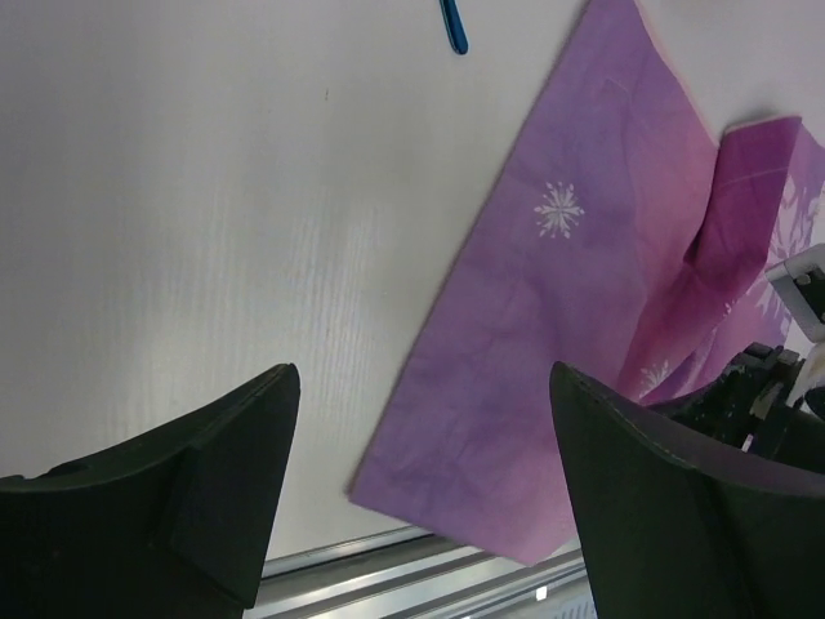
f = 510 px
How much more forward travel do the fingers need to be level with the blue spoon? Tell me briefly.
The blue spoon is 23.7 centimeters ahead.
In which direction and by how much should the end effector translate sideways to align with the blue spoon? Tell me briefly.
1.9 centimeters right or so.
